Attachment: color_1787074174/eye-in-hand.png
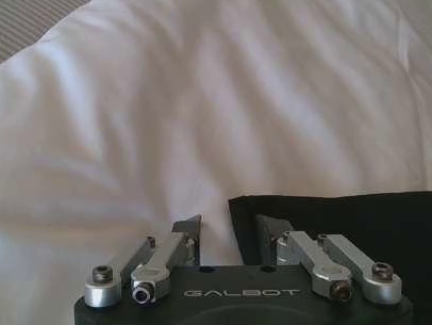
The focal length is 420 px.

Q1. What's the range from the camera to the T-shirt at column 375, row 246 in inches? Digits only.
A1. 10.4

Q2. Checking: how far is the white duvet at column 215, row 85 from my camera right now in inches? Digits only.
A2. 12.0

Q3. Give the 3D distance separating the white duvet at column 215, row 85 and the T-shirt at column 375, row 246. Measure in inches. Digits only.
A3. 5.9

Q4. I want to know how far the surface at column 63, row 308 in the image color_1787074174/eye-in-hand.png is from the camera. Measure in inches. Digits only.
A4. 6.4

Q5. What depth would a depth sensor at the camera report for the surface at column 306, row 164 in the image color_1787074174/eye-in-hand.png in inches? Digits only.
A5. 11.4

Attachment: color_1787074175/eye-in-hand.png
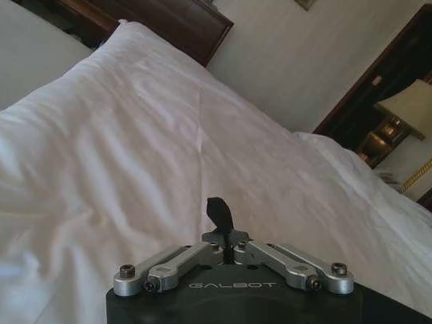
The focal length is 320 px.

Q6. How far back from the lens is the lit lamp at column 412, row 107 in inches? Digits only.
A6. 88.7

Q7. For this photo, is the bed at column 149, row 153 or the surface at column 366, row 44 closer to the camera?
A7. bed at column 149, row 153

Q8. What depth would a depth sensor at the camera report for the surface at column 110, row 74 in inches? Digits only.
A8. 28.5

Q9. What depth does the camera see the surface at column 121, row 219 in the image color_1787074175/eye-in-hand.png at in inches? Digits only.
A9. 13.9

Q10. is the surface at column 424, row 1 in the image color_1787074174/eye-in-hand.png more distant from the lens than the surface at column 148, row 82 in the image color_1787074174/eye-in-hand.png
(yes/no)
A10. yes

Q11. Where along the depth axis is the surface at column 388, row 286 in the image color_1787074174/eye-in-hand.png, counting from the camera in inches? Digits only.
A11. 5.1

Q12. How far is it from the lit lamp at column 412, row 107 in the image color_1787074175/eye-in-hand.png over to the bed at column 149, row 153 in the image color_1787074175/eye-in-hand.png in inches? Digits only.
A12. 91.3

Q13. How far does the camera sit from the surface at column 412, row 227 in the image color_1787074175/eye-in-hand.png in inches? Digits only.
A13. 44.1

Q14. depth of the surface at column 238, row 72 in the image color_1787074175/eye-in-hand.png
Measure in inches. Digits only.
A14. 133.3

